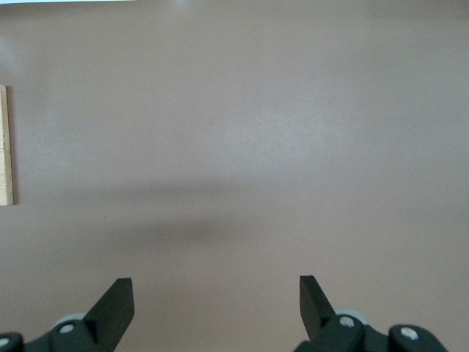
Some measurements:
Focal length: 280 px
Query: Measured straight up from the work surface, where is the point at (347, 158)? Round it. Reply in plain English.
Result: The point at (347, 158) is 0cm above the work surface.
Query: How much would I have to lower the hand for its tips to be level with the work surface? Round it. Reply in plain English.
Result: The fingertips are 41cm off the work surface.
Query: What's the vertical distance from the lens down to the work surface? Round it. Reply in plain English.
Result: The camera is 57cm above the work surface.
